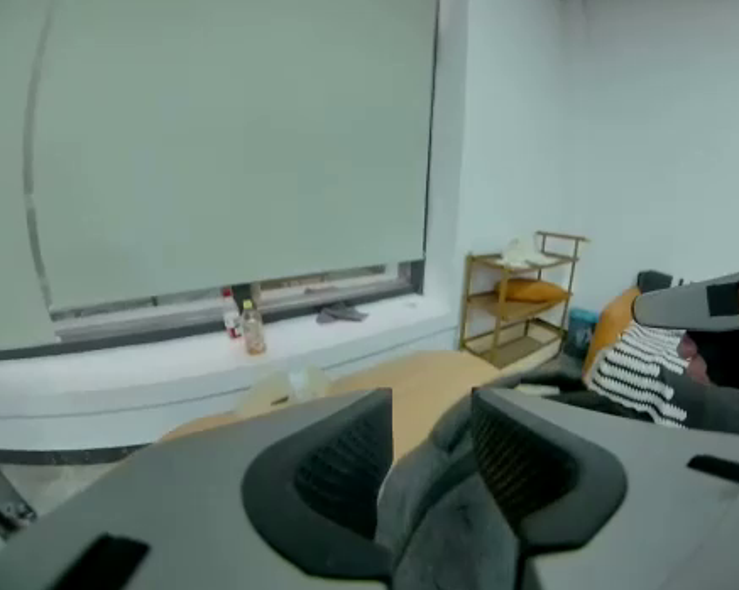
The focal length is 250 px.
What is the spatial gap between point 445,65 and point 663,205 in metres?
1.782

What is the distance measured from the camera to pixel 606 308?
0.998 m

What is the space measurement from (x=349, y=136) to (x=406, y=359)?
1066mm

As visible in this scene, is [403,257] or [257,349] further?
[403,257]

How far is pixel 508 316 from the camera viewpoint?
1.202 metres

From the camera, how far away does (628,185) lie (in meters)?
1.157

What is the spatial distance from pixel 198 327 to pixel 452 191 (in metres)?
1.492

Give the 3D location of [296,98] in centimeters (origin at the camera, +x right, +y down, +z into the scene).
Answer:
(-37.4, -86.4, 98.6)

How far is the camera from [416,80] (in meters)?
1.119

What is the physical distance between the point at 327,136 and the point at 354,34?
56.1cm

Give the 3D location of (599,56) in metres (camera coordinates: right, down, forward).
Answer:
(1.704, -1.915, 0.970)

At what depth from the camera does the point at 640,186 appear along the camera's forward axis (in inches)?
42.53

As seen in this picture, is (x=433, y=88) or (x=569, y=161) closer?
(x=433, y=88)

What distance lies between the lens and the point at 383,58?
101.9 cm

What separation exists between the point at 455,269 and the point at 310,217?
0.820m

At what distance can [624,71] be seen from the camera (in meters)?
0.861

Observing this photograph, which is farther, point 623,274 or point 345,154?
point 623,274

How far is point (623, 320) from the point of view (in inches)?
38.71

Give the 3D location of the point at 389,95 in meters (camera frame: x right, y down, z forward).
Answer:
(0.056, -1.035, 1.112)

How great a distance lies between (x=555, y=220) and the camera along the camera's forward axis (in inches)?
65.11

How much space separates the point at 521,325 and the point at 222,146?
224.7 cm
